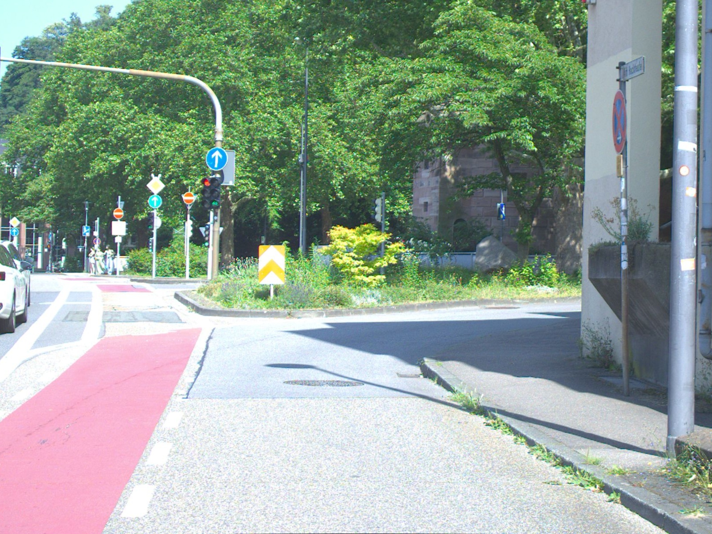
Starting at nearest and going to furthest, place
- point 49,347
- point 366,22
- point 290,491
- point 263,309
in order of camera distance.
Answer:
point 290,491, point 49,347, point 263,309, point 366,22

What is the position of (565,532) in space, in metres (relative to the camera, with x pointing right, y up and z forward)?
(1.11, -1.39, 8.06)

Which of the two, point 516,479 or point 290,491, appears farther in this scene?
point 516,479

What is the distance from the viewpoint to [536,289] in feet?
114

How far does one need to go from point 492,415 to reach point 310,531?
5579 millimetres

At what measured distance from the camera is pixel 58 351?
20402 mm

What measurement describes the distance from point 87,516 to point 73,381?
26.5ft

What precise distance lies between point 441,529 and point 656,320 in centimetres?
748

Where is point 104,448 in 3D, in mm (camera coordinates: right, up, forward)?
(-1814, -1302, 11014)

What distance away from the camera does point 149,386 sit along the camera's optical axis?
15.6 metres

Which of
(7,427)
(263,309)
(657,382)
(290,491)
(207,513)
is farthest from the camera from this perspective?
(263,309)

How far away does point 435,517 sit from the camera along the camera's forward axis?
8.37m

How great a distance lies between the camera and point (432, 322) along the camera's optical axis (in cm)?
2751

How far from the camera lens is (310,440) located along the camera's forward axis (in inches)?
454

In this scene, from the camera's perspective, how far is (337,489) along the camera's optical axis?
9.39 meters

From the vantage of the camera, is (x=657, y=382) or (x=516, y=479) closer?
(x=516, y=479)

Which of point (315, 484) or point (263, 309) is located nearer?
point (315, 484)

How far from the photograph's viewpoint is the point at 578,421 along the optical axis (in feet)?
41.3

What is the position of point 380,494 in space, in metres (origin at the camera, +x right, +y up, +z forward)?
(0.15, -1.35, 9.12)

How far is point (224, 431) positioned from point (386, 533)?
431 cm

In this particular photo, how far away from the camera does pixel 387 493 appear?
9132mm

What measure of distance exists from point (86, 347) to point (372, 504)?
42.4ft

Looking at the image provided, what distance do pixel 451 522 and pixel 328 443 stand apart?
127 inches
